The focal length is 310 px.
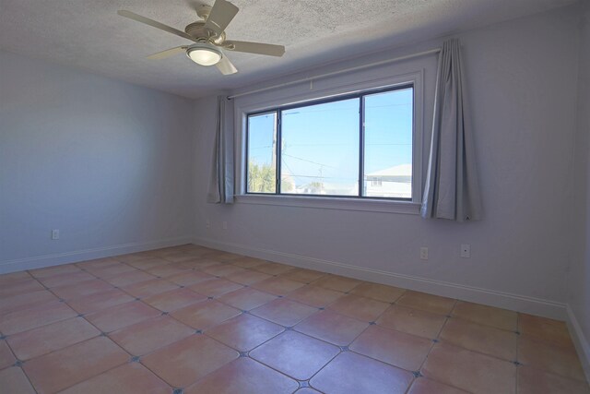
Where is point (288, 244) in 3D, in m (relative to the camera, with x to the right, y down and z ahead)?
(-0.09, 0.61, 3.99)

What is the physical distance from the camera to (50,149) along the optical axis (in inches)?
144

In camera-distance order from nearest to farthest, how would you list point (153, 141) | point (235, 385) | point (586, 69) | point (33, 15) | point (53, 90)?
point (235, 385) < point (586, 69) < point (33, 15) < point (53, 90) < point (153, 141)

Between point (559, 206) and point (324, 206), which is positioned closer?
point (559, 206)

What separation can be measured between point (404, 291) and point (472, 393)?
148cm

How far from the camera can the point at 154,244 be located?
474 centimetres

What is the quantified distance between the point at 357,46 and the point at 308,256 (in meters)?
2.41

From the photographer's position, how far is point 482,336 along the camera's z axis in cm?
213

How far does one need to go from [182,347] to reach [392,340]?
1.38 meters

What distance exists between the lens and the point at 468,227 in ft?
9.02

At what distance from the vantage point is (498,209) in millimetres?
2625

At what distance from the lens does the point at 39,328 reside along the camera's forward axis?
2.13m

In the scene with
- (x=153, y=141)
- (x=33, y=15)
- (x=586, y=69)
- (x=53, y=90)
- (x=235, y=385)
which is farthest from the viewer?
(x=153, y=141)

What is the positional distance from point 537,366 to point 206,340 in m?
2.03

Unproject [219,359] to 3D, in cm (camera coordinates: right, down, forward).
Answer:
(-45, 97, 182)

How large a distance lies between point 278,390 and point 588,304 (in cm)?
189

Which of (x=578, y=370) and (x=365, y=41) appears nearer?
(x=578, y=370)

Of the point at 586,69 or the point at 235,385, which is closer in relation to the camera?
the point at 235,385

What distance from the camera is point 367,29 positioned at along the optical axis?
2750 millimetres

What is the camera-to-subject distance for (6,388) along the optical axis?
1.51m

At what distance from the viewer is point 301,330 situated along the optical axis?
7.23 ft

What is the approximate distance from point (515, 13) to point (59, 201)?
508cm

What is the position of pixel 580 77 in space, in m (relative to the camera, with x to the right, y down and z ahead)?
(2.11, -0.89, 2.26)
